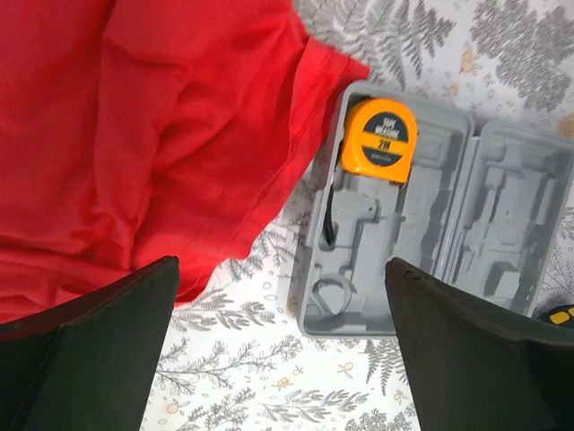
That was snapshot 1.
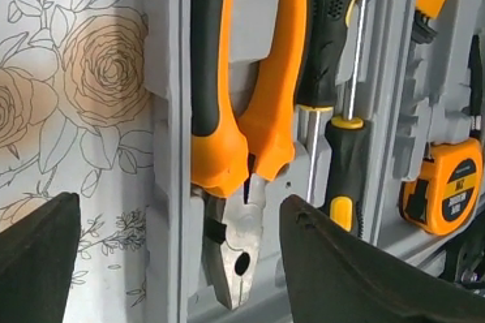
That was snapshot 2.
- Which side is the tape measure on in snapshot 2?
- Right
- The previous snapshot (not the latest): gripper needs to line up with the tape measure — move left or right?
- Right
